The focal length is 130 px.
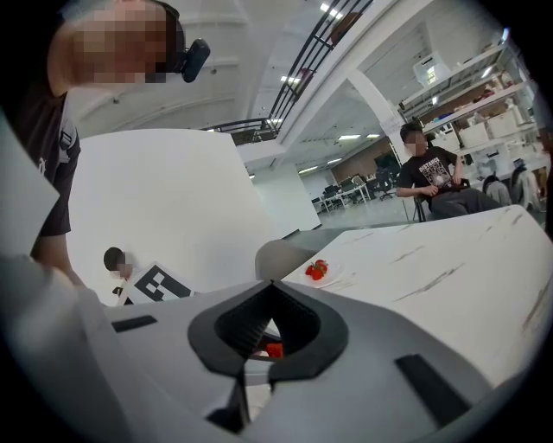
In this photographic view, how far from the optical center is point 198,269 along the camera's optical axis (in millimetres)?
1005

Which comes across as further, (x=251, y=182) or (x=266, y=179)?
(x=266, y=179)

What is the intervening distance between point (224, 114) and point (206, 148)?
5.46 metres

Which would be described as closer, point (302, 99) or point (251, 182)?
point (251, 182)

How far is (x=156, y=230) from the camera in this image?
0.92 meters

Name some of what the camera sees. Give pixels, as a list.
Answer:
- held strawberry (273, 351)

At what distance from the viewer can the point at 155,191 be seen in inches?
37.49

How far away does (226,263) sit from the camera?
1.11m

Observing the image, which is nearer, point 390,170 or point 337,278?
point 337,278

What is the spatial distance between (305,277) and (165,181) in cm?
140.7

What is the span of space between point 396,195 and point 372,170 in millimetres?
2075

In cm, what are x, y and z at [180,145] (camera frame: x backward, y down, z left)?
(-109.9, -77.9, 101.9)

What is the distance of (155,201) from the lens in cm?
94.2

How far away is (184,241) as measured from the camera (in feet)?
3.29

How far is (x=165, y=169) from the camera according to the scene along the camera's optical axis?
1012 mm

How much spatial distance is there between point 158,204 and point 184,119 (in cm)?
555.2

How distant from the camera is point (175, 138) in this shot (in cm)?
108.7

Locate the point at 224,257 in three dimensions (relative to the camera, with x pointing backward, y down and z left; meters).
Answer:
(-1.113, 0.348, 0.468)
